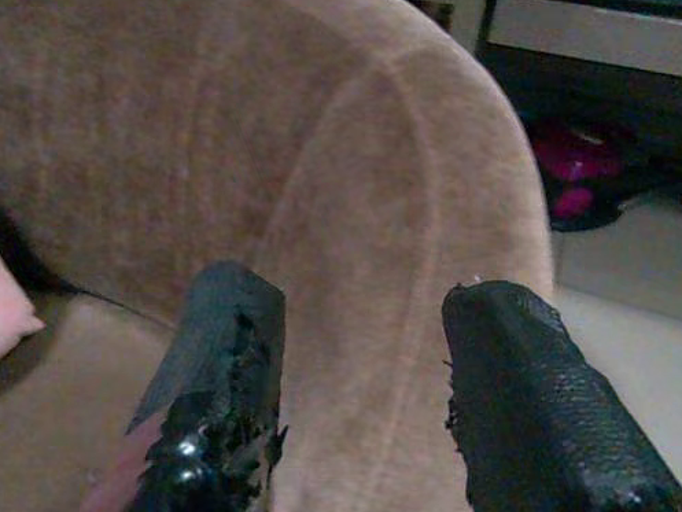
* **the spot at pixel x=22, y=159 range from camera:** 566 mm
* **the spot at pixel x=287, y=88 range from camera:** 432 mm
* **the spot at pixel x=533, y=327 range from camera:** 76 mm
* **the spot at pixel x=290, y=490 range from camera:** 319 mm
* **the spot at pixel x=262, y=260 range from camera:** 456 mm
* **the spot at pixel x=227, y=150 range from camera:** 468 mm
